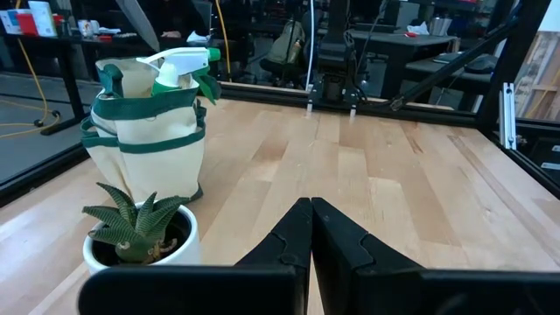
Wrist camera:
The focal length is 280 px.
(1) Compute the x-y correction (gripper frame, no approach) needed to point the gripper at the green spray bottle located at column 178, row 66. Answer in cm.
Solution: left 13.5 centimeters; up 4.5 centimeters
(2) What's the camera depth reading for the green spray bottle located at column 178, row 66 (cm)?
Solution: 33.8 centimeters
